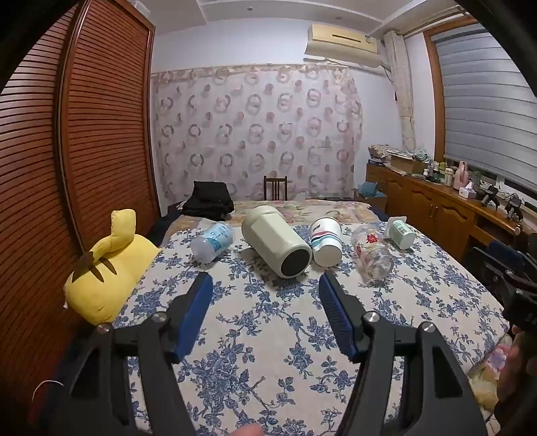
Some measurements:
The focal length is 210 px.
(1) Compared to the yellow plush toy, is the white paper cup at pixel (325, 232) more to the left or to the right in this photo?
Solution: right
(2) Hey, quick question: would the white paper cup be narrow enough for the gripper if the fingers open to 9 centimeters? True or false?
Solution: true
